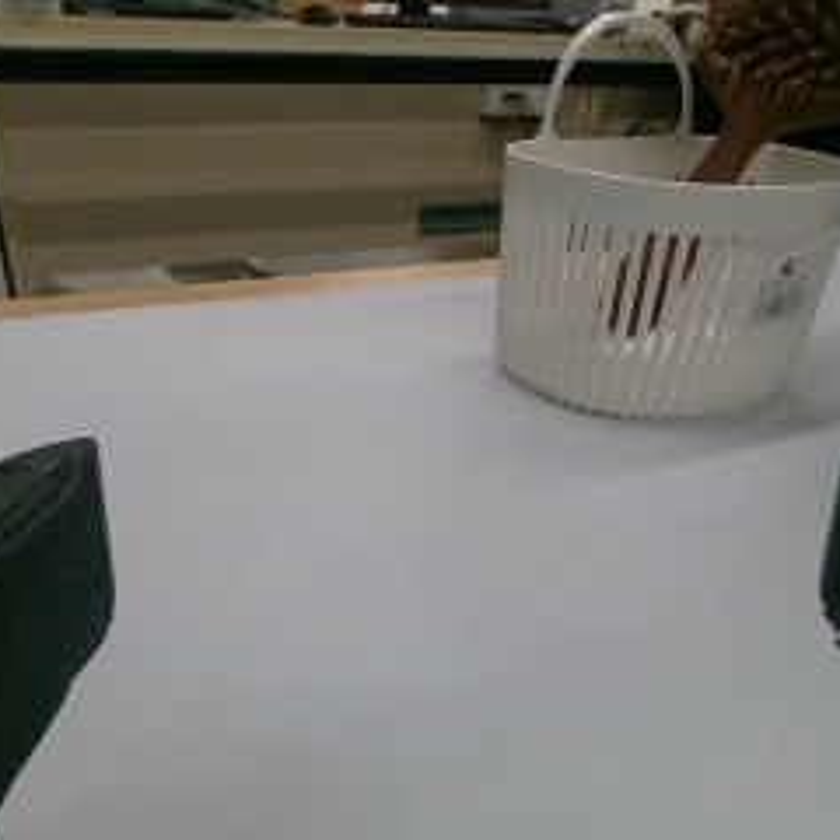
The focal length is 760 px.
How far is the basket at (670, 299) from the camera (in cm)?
31.7
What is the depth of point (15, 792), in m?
0.165
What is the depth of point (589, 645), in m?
0.210
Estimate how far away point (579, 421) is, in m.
0.326
